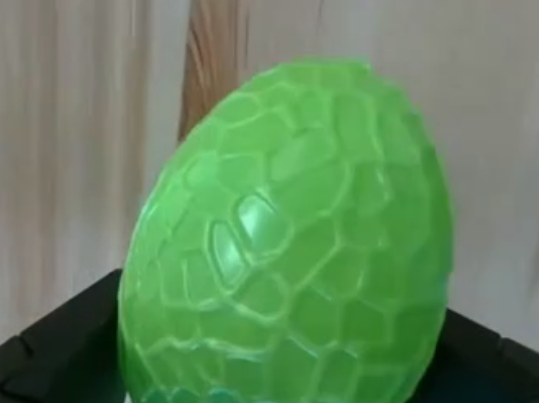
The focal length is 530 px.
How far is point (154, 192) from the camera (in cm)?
8.4
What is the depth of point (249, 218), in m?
0.068
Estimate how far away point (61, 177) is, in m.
0.131
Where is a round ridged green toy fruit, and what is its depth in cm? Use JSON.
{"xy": [289, 266], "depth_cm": 6.6}
